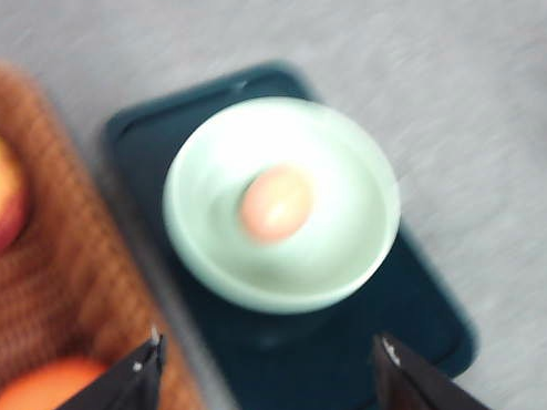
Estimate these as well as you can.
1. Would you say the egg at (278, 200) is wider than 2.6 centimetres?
Yes
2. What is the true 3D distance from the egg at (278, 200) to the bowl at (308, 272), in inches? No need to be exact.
2 inches
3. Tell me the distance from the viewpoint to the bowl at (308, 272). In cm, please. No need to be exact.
33 centimetres
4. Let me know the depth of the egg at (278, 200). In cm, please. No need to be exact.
35 centimetres
